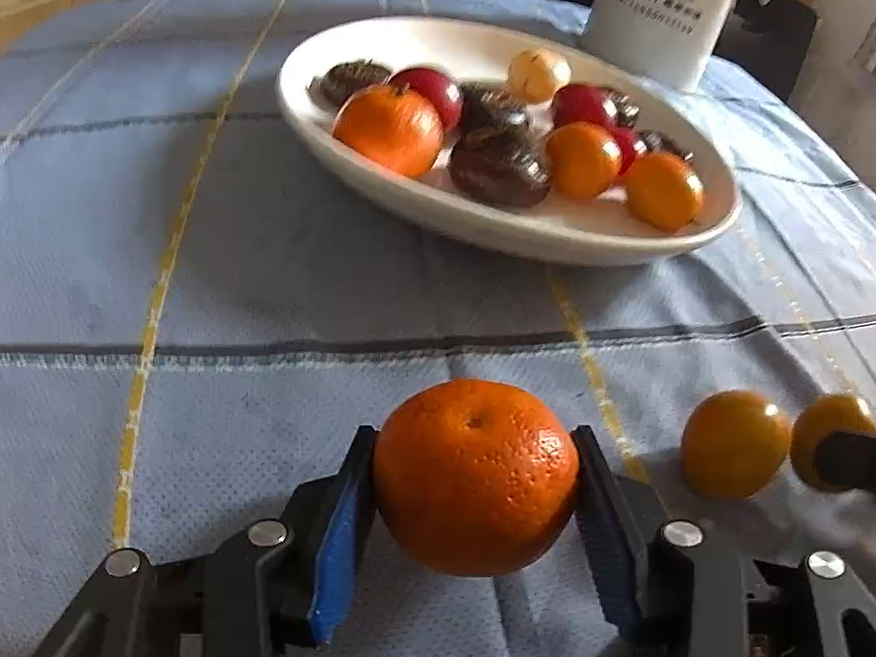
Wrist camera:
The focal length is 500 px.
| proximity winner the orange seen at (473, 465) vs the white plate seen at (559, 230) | The orange. |
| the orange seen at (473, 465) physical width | 4 cm. |
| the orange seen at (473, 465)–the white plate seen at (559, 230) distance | 10 cm. |
